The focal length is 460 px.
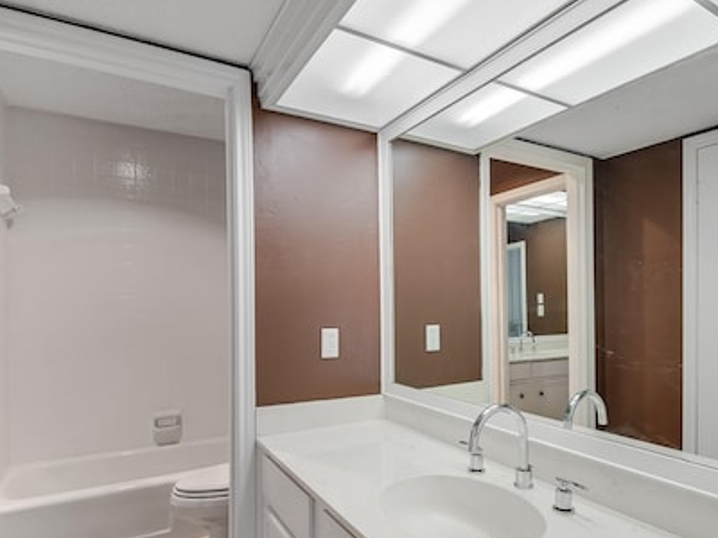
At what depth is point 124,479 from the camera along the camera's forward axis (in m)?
2.77

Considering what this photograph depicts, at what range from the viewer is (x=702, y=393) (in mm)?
933

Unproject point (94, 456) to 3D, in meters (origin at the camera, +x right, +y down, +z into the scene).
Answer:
(-1.54, 1.12, 2.73)

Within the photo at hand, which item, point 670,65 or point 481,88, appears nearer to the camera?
point 670,65

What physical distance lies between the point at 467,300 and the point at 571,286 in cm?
54

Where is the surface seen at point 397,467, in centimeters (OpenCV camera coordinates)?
(12, 61, 134)

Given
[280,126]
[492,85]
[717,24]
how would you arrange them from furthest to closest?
[280,126] → [492,85] → [717,24]

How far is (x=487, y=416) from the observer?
1.15 metres

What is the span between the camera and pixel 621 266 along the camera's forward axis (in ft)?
3.68

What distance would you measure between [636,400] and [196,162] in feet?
9.67

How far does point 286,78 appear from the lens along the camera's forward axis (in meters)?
1.66

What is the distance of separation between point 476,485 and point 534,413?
288mm

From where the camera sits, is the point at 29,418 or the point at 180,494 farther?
the point at 29,418

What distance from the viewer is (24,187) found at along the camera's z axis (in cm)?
275

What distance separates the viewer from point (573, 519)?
94cm

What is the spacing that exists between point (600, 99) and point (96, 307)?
2.81 metres

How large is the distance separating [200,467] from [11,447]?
0.99m

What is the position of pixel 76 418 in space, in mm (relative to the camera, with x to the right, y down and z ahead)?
(-1630, 888, 2730)

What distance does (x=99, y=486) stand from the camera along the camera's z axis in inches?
101

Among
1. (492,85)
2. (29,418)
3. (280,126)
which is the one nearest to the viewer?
(492,85)

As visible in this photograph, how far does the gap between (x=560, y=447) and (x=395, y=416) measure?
83 centimetres

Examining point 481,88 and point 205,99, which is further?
point 205,99

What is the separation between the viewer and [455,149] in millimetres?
1846
